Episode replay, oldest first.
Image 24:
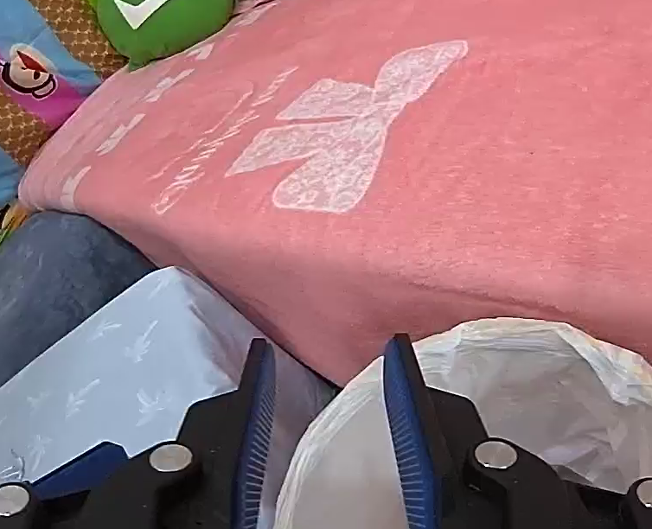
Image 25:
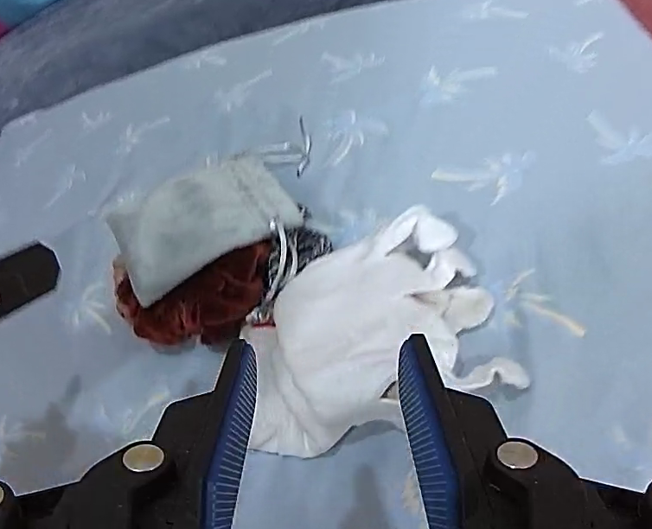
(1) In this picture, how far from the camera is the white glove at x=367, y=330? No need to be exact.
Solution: 0.21 m
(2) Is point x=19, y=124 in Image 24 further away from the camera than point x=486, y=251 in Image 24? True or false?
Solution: true
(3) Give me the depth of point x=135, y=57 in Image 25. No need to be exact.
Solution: 0.57 m
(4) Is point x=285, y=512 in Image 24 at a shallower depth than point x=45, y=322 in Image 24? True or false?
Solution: true
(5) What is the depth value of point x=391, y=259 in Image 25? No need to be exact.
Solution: 0.23 m
